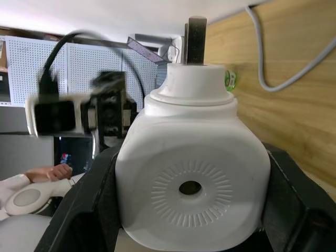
- Is distance camera to the metal prong at <195, 33> smaller than 0.13 meters?
a. Yes b. No
- a
- Using depth, how far is the metal prong at <195, 33> from the spot at pixel <168, 19>?
a. 0.255 meters b. 0.393 meters c. 0.937 meters d. 0.607 meters
- d
- Camera-wise, the spot at pixel <146, 31> or the spot at pixel <120, 21>, which is closer?
a. the spot at pixel <146, 31> b. the spot at pixel <120, 21>
- b
- At what distance from the camera does the spot at pixel <166, 127> appear?
a. 0.068 meters b. 0.022 meters c. 0.120 meters d. 0.039 meters
- a
- How far is the spot at pixel <166, 127> to the spot at pixel <213, 88>?
a. 0.039 meters b. 0.022 meters c. 0.124 meters d. 0.069 meters
- b
- Distance, the spot at pixel <146, 31> to the spot at pixel <219, 198>?
a. 0.895 meters b. 0.543 meters c. 2.435 meters d. 1.476 meters
- a
- Estimate the distance from the camera to the spot at pixel <197, 74>.
a. 0.069 meters b. 0.143 meters c. 0.299 meters
- a
- As seen in the photo, which lies farther from the camera: the spot at pixel <219, 198> or the spot at pixel <168, 19>?
a. the spot at pixel <168, 19> b. the spot at pixel <219, 198>
- a
